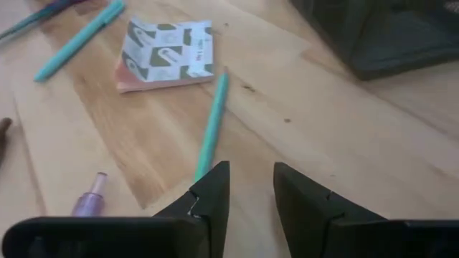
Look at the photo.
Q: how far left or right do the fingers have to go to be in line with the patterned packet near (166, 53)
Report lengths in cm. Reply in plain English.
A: I'd say 6.4 centimetres left.
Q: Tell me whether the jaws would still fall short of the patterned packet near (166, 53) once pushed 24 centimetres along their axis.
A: no
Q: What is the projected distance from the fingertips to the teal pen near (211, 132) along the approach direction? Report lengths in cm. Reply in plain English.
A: 4.3 centimetres along the approach axis.
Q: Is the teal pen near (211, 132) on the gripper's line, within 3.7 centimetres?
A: yes
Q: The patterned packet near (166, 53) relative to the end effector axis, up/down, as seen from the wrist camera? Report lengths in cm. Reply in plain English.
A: 4.8 centimetres up relative to the gripper axis.
